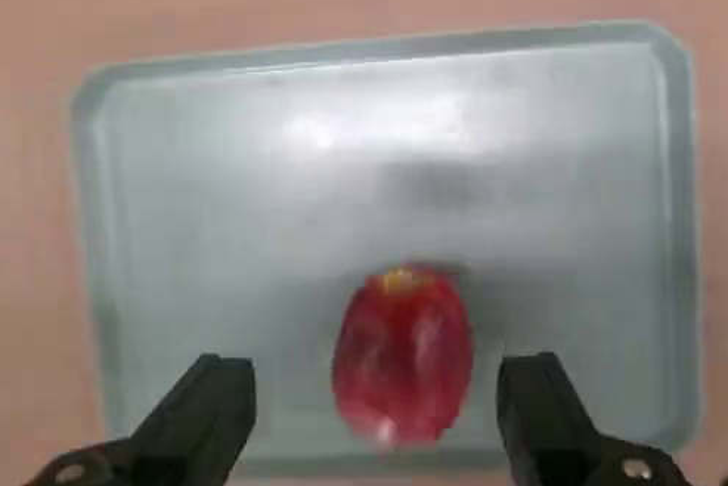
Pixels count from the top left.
Input: Quick question, how long is the gray tray?
A) 11.4 centimetres
B) 6.4 centimetres
C) 20.4 centimetres
D) 36.3 centimetres
Output: D) 36.3 centimetres
Input: Determine whether the gray tray is wider than 40 centimetres.
A) Yes
B) No
Output: B) No
Input: Along the viewing direction, how far away is the red apple?
A) 14.5 centimetres
B) 46.8 centimetres
C) 26.0 centimetres
D) 8.1 centimetres
Output: C) 26.0 centimetres
Input: What depth does the camera see the gray tray at?
A) 32.8 centimetres
B) 336.3 centimetres
C) 71.3 centimetres
D) 154.8 centimetres
Output: A) 32.8 centimetres
